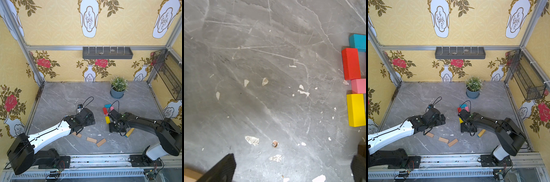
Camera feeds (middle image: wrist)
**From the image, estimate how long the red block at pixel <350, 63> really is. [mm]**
Approximately 62 millimeters.

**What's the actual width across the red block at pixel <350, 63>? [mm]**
Approximately 34 millimeters.

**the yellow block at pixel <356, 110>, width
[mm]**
Approximately 34 millimeters.

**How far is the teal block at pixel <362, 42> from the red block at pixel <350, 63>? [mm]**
Approximately 58 millimeters.

